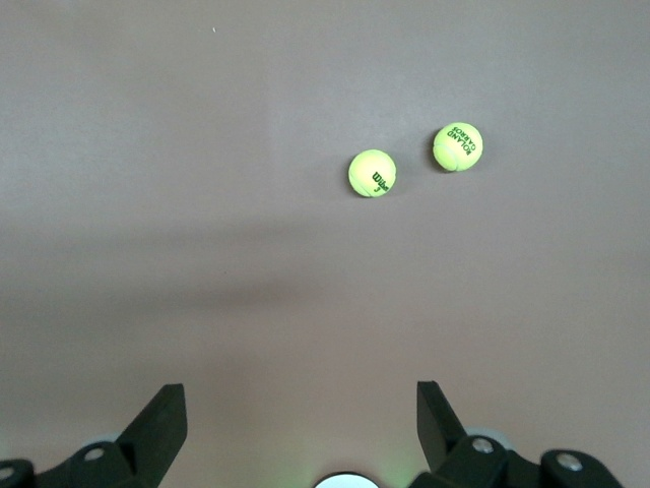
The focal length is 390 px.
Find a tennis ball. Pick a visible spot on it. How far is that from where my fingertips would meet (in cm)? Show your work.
Where the fingertips would meet: pixel (301, 388), depth ≈ 16.4 cm
Tennis ball: pixel (373, 170), depth ≈ 54.7 cm
Forward = object depth - fingertip depth = 54.7 - 16.4 = 38.3 cm
Right of the fingertips ≈ 7.5 cm
Down from the fingertips ≈ -16.4 cm
Distance = √(forward² + right² + down²) = √(38.3² + 7.5² + (-16.4)²) = 42.3 cm
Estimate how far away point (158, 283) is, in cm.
64.4
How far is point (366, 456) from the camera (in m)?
0.708
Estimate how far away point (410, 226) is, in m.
0.623
